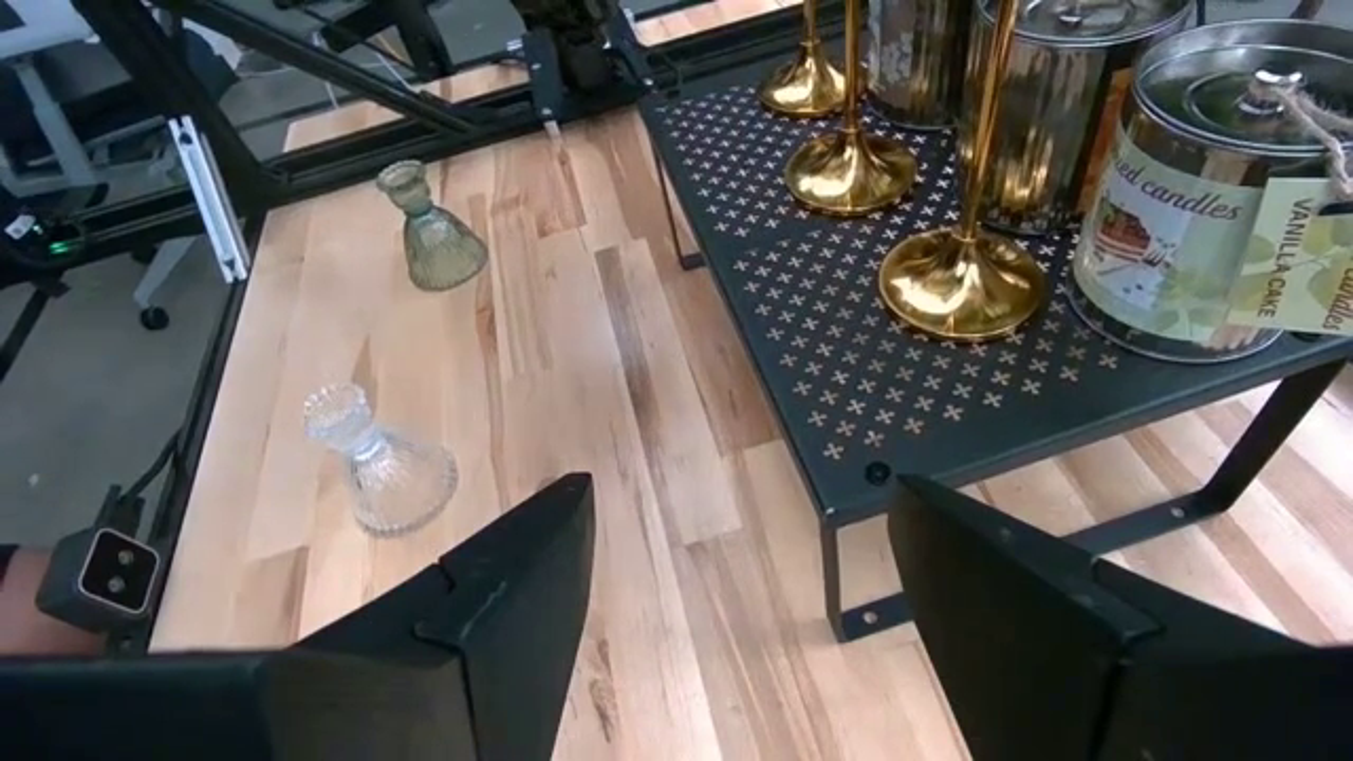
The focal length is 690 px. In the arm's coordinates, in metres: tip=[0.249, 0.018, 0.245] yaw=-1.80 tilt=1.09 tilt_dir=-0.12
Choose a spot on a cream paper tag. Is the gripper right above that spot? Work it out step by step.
Cream paper tag: pixel (1294, 282)
Spot straight below the gripper: below the image
Offset right in the image ~ 0.159 m
Offset up in the image ~ 0.099 m
Image right, in the arm's axes = (cos(yaw), sin(yaw)) = (cos(-1.80), sin(-1.80)) = (-0.227, -0.974)
Image up, in the arm's axes = (-sin(yaw), cos(yaw)) = (0.974, -0.227)
Move = offset right * image right + offset up * image up = 0.159 * (-0.227, -0.974) + 0.099 * (0.974, -0.227) = (0.060, -0.177) m
New position = tip + move = (0.249, 0.018) + (0.060, -0.177) = (0.309, -0.159) m
Length of the move = sqrt(0.060**2 + (-0.177)**2) = 0.187 m
Lined up (within 0.02 m)? 0.187 >= 0.02, so no
